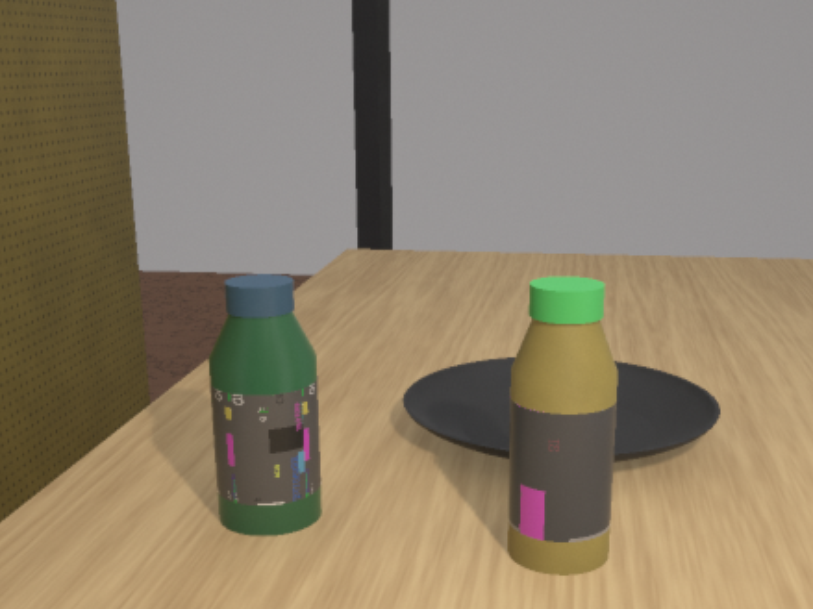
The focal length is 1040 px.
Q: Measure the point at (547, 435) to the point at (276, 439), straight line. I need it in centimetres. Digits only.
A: 12.1
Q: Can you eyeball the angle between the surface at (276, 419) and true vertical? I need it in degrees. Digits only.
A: 0
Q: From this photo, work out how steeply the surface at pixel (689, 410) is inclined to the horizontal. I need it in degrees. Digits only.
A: 28
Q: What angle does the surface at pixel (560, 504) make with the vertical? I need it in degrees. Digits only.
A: 0
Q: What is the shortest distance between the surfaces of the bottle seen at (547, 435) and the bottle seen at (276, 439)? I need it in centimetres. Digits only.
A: 9.1
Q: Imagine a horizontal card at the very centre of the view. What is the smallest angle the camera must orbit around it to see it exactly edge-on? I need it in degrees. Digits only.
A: 13
